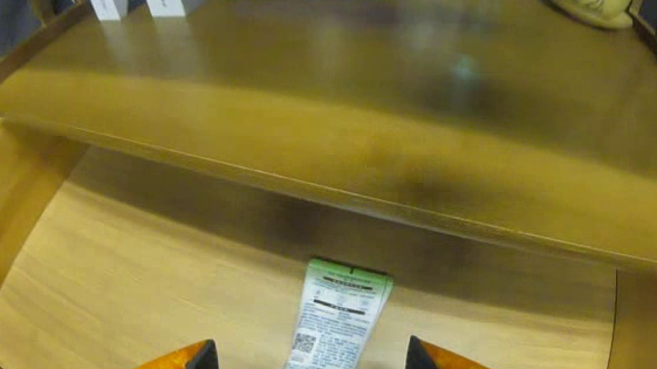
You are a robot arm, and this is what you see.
the drawer at (53, 277) depth (from camera): 0.25m
more remote of point (158, 353) and point (110, 177): point (110, 177)
farther one between the tube at (322, 359) and point (219, 164): the tube at (322, 359)
est. distance the drawer at (53, 277) to point (110, 177): 0.12m
